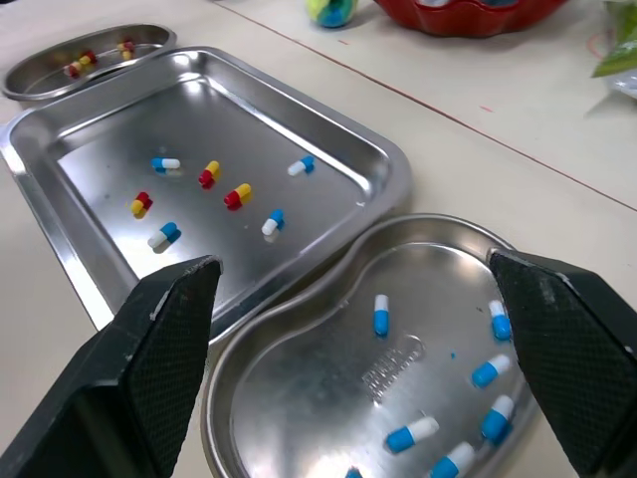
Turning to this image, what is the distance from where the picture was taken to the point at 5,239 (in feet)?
0.872

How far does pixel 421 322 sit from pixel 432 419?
0.165ft

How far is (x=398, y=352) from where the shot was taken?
0.195m

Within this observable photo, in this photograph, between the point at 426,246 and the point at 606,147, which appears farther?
the point at 606,147

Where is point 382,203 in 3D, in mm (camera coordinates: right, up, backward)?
(38, 22, -234)

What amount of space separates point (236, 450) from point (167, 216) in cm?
16.8

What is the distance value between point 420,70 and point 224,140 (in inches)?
7.89

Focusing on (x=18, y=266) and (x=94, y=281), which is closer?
(x=94, y=281)

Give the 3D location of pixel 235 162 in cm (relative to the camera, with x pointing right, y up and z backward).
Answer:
(-6.6, 6.1, -30.6)

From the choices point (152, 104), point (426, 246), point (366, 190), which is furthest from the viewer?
point (152, 104)

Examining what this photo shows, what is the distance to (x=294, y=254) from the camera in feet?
0.792

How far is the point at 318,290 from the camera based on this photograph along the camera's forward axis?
20.5cm

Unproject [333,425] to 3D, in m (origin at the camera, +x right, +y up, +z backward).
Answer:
(0.007, -0.083, -0.174)

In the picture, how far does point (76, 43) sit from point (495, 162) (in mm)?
468

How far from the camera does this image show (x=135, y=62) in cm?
38.5

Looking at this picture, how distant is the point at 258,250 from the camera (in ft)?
0.808

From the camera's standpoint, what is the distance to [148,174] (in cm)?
30.5

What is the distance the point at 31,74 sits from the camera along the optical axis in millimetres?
413

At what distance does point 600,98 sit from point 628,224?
147 millimetres

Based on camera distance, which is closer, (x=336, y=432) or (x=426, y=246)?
(x=336, y=432)

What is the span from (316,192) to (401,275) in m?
0.091

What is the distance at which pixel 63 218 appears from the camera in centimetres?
25.4

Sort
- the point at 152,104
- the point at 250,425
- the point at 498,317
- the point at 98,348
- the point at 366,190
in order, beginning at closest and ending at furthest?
1. the point at 98,348
2. the point at 250,425
3. the point at 498,317
4. the point at 366,190
5. the point at 152,104
